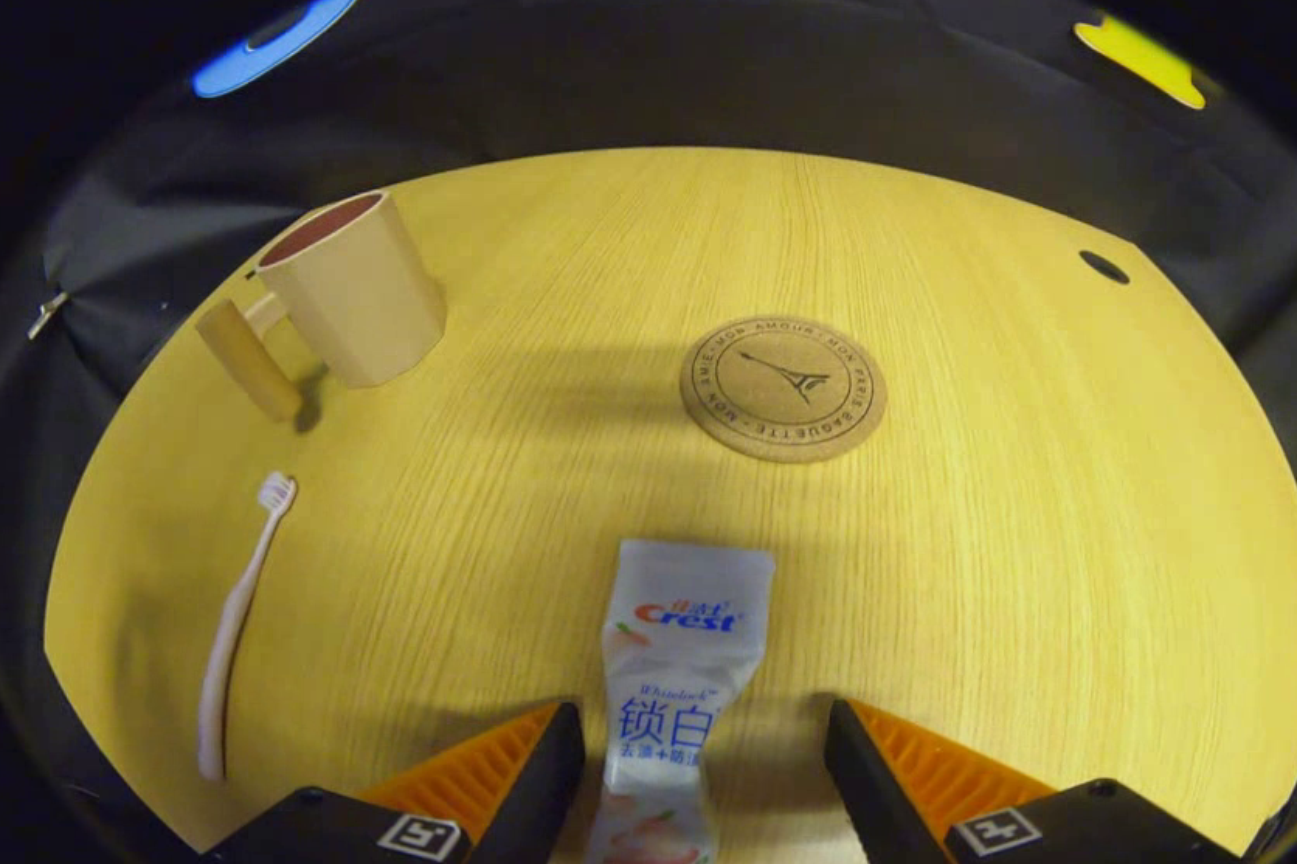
What does the round coaster seen at (784,388) measure across in cm? -> 9.0
Between the round coaster seen at (784,388) and the wooden desktop seen at (1037,554), how far is it in cm? -> 13.8
Checking: how far is the beige cup seen at (354,287) from my camera right now in cm? -> 16.7
Of the two, the wooden desktop seen at (1037,554) and the round coaster seen at (784,388), which is closest to the camera? -> wooden desktop
